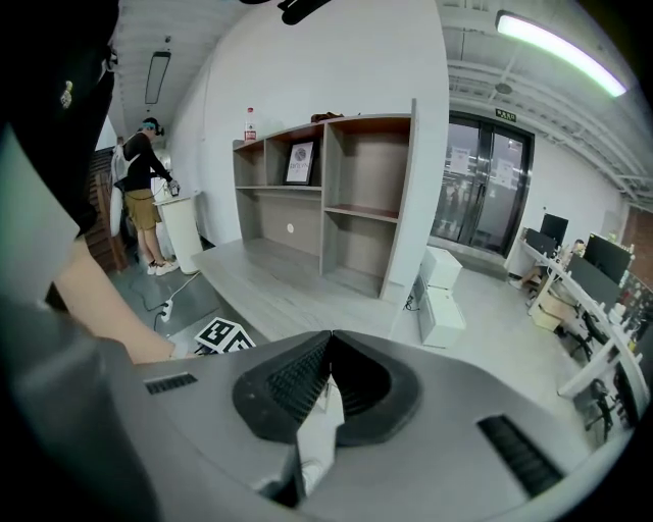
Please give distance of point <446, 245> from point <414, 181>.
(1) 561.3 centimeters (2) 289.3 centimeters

2

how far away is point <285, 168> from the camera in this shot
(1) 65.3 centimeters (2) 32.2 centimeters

1

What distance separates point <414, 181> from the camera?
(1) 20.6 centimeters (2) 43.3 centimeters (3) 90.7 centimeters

2

